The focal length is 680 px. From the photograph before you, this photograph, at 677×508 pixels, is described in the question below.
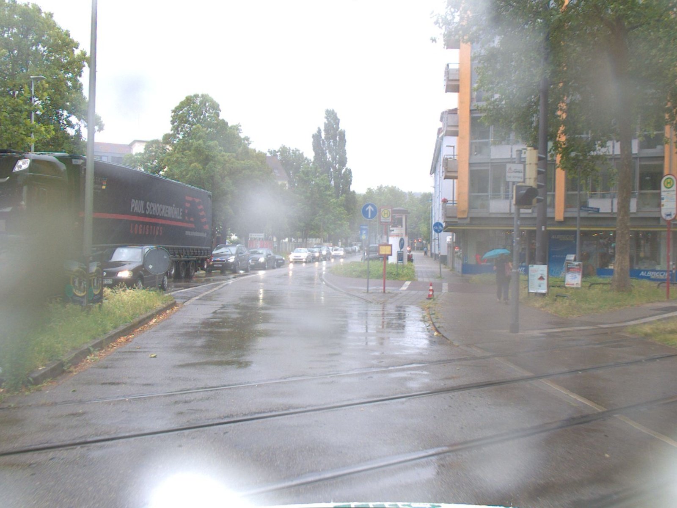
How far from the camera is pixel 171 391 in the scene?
7458mm

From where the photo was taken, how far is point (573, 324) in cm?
1516

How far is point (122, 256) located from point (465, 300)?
10.8 metres

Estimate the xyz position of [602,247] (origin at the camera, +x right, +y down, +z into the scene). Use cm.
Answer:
(1374, -31, 3530)

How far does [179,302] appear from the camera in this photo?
17.7 metres

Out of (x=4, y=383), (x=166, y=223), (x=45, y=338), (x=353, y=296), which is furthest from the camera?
(x=166, y=223)

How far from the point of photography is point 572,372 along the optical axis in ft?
29.9

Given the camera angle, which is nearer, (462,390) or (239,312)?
(462,390)

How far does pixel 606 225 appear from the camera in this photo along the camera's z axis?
33.6 metres

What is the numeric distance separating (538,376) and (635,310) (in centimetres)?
1080

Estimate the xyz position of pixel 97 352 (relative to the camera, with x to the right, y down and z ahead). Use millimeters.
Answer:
(-3307, 1284, 9443)

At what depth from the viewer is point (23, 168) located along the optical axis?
60.5 ft

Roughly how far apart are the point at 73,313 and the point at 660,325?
465 inches

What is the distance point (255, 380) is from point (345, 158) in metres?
17.4

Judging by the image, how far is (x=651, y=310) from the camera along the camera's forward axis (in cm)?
1786

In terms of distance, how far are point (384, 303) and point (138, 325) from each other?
31.4 ft

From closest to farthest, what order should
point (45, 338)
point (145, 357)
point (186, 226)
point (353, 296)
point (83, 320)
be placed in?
point (45, 338) → point (145, 357) → point (83, 320) → point (353, 296) → point (186, 226)

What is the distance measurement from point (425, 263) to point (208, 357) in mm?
15955

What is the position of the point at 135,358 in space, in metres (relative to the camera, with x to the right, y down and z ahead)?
(-2.77, 1.36, 9.39)

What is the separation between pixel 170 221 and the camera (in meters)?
28.9

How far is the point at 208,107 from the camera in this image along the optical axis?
67876 mm

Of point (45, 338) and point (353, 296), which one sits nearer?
point (45, 338)

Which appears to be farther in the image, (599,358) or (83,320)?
(83,320)
